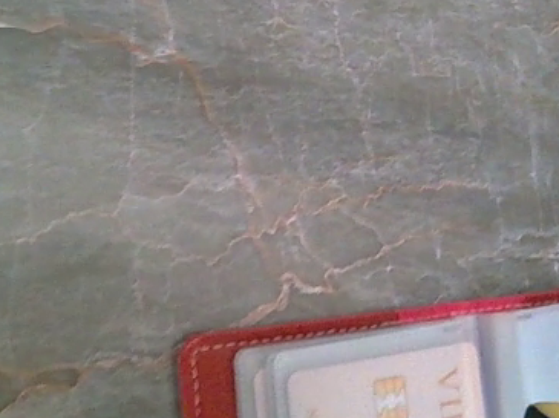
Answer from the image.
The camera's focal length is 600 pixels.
Query: Of the spot at column 307, row 5 and the spot at column 144, row 345, which has the smaller depth?
Result: spot at column 144, row 345
Query: Who's farther from the camera here, the spot at column 424, row 216 or the spot at column 14, row 126?
Result: spot at column 424, row 216
Query: I need to know: is the spot at column 437, row 129 over 26 centimetres from the camera? Reply YES or NO.
Result: NO
Query: What distance is the spot at column 375, row 109 from the camera at, in centimeters?
Result: 16.8
Query: What's the camera's distance to the spot at column 374, row 186, in centimeters?
Result: 16.6
